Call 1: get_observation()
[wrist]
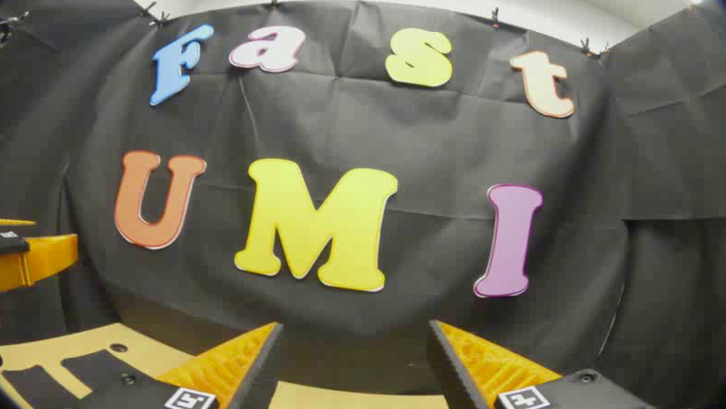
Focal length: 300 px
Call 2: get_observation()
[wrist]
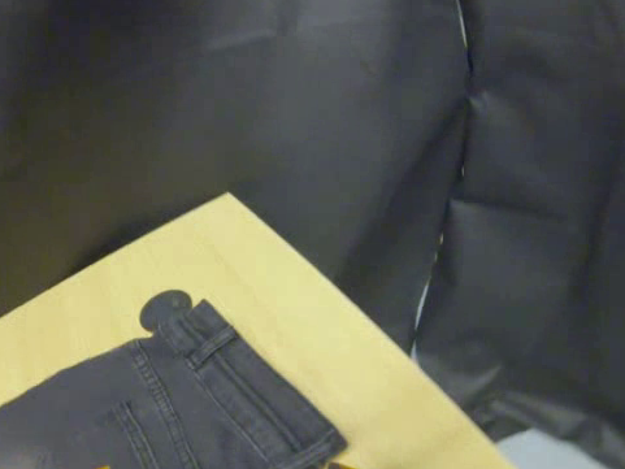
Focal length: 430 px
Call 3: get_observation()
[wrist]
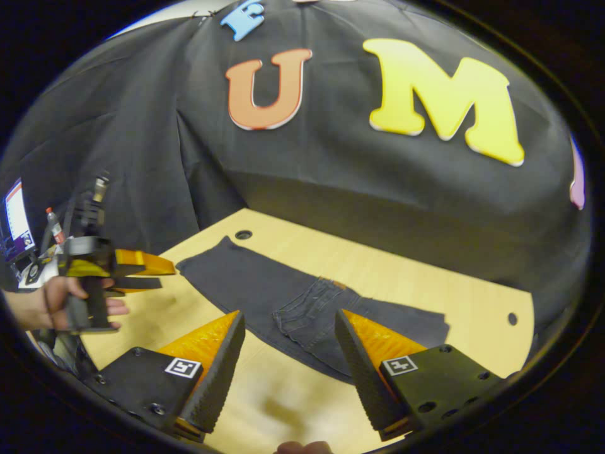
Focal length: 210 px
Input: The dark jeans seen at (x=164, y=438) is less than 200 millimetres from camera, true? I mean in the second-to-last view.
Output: no
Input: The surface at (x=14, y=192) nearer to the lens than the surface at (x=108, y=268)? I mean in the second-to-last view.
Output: yes
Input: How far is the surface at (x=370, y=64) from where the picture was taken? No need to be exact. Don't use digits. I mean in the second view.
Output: four hundred seventy-four millimetres
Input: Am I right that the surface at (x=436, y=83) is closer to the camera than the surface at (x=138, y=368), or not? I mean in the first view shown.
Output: no
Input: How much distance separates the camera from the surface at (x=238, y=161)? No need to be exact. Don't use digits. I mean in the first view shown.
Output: seven hundred twelve millimetres
